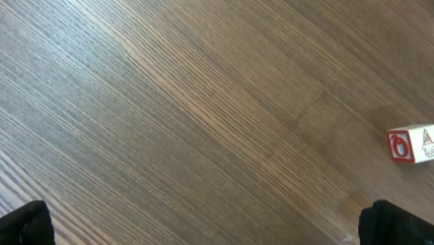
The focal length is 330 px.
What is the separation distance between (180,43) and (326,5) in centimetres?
14.8

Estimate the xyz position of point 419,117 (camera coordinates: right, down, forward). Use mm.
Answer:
(199, -5, 325)

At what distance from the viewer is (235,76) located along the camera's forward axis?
295 mm

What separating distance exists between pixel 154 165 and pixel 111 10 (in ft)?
0.457

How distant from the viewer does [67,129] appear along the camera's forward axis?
269 mm

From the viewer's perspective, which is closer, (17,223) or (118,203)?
(17,223)

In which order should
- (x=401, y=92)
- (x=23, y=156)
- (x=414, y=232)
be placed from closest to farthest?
(x=414, y=232) < (x=23, y=156) < (x=401, y=92)

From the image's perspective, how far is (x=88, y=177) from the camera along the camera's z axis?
0.271m

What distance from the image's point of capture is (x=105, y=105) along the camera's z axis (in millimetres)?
275

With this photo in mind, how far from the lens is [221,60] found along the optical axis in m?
0.294

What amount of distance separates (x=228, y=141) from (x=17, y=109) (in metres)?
0.177

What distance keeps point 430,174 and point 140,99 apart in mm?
285

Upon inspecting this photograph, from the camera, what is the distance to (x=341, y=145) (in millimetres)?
309

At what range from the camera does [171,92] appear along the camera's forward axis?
0.285 meters

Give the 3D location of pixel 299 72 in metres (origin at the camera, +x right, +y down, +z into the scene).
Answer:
(0.077, -0.046, 0.306)

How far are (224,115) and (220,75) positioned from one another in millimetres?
35

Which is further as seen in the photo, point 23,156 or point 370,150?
point 370,150

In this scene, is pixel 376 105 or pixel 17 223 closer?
pixel 17 223

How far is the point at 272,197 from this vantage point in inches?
11.65

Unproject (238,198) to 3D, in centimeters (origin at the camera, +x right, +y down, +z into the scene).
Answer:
(1.9, 6.6, 29.1)

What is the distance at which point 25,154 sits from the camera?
26.3 centimetres

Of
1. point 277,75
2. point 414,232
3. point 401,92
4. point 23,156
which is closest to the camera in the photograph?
point 414,232

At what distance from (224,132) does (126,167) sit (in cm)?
8.8
